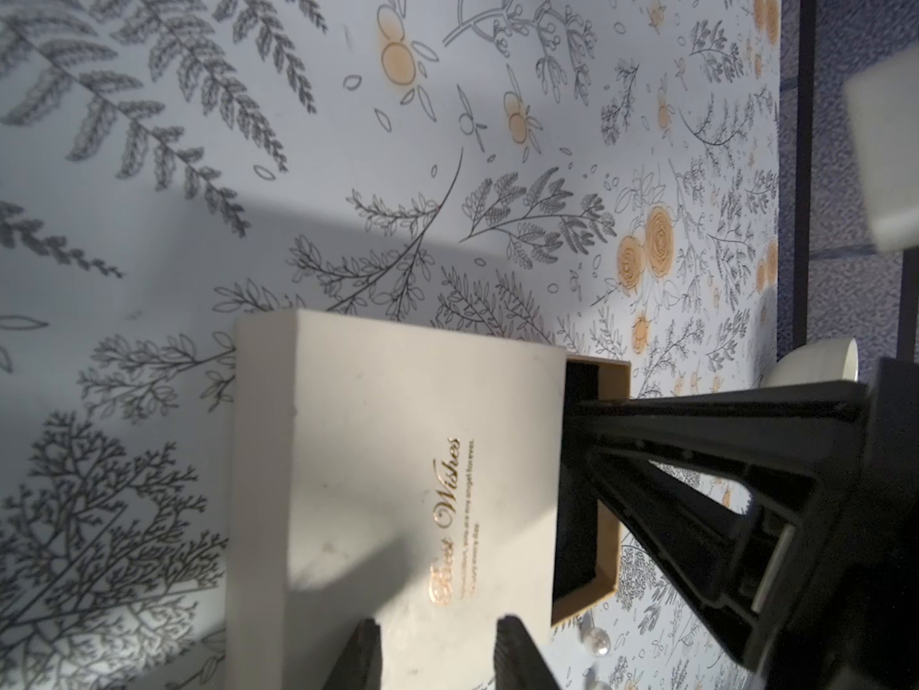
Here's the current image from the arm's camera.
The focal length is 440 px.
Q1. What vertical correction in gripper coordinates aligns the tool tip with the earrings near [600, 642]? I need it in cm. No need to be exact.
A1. down by 12 centimetres

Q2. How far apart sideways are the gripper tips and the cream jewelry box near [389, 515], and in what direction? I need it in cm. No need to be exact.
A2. left by 1 centimetre

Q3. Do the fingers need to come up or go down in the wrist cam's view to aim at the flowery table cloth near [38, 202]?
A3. up

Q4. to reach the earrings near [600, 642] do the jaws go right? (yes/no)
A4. yes

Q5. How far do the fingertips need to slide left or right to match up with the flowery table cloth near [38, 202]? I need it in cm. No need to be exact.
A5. left by 7 centimetres

